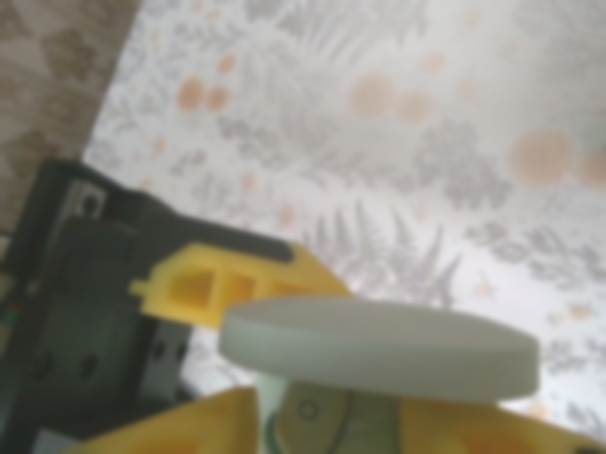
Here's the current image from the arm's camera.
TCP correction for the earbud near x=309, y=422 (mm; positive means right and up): [-4, -4]
